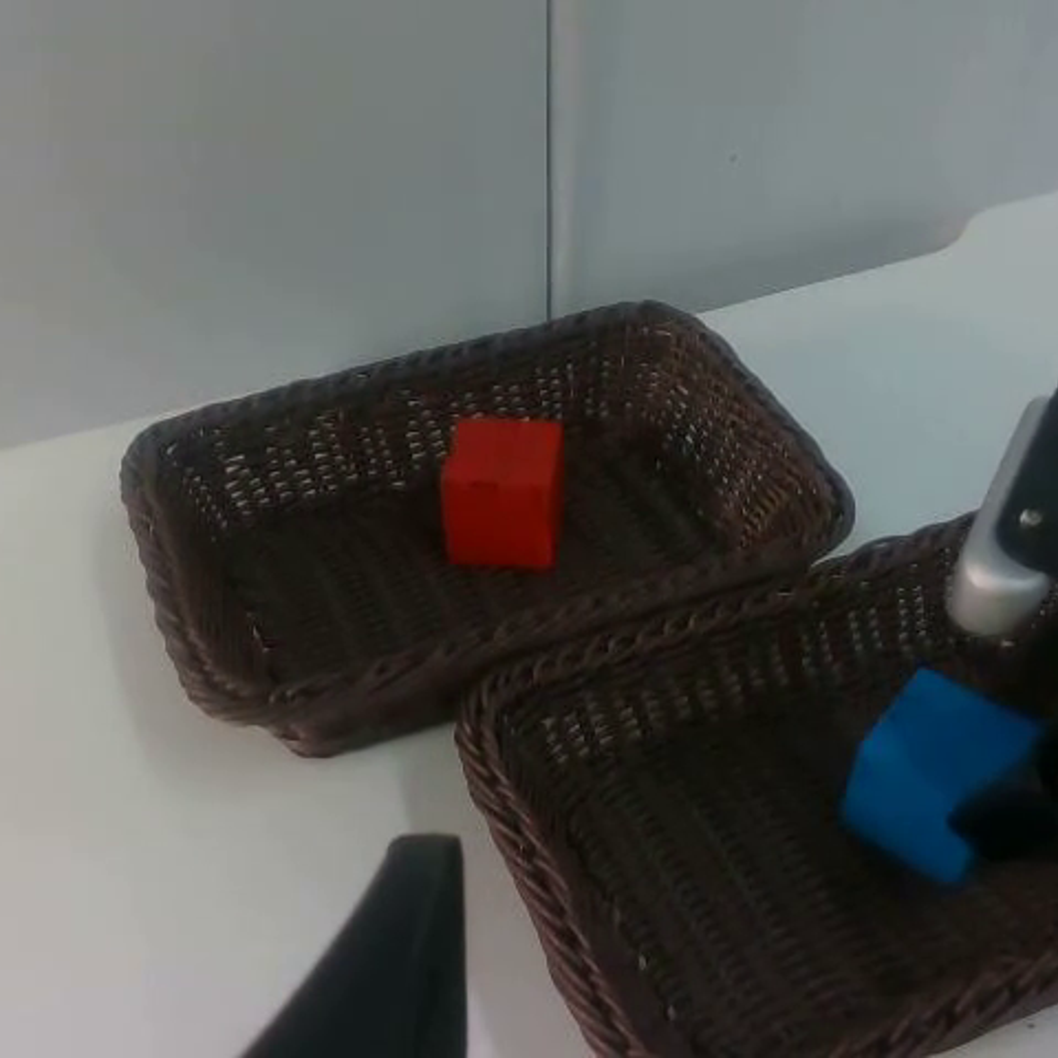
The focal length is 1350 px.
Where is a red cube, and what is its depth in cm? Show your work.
Position in the image: (501, 479)
Endpoints: (501, 419), (501, 565)
Size in the image = 565 − 419 = 146 px
Real size ≈ 6.5 cm
Distance = focal length × real size / size in the image = 1350 × 6.5 / 146 = 60.1 cm
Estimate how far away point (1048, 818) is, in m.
0.445
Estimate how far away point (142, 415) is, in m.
0.720
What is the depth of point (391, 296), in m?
0.728
